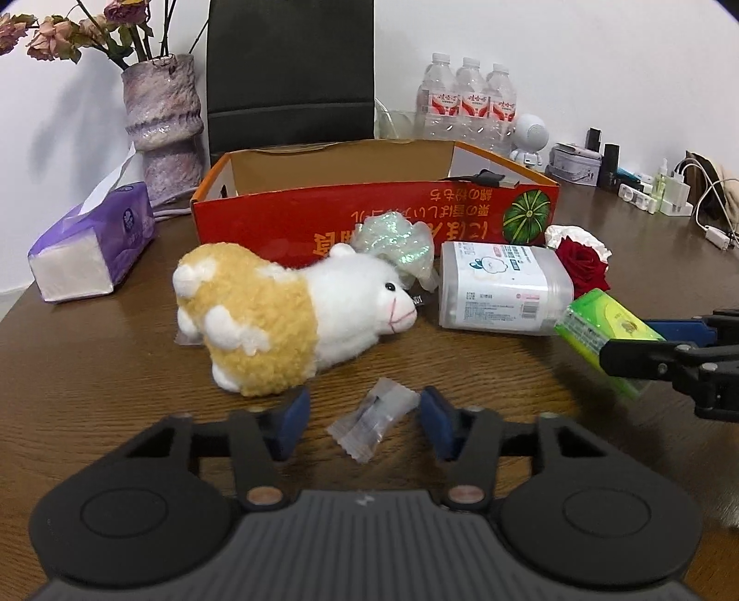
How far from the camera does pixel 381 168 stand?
17.86 inches

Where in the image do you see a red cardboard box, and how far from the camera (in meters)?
[323,217], 0.246 meters

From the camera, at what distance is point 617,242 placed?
36.3 cm

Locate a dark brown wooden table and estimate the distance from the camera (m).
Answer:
(93,369), 0.178 m

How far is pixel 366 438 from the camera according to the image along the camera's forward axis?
149 millimetres

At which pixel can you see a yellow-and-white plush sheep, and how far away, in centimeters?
[287,319], 14.7 centimeters

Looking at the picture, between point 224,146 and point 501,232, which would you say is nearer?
point 501,232

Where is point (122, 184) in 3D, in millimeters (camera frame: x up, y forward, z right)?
(250, 522, -482)

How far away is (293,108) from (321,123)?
4.9 cm

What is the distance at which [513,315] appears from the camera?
185 mm

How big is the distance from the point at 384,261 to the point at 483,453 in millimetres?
149

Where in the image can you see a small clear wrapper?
(373,417)

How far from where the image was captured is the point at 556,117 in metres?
0.601

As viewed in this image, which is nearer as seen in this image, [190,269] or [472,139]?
[190,269]

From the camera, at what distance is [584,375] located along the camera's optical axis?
0.589 ft

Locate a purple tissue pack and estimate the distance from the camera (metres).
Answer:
[93,245], 0.219 metres

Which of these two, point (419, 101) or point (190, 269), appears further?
point (419, 101)

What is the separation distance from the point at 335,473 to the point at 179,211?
404 millimetres

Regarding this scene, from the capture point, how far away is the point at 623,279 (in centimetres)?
27.9

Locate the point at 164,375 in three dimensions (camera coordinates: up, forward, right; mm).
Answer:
(-39, 180, -122)

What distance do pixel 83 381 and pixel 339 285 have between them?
185 millimetres

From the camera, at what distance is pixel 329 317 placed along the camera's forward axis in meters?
0.164
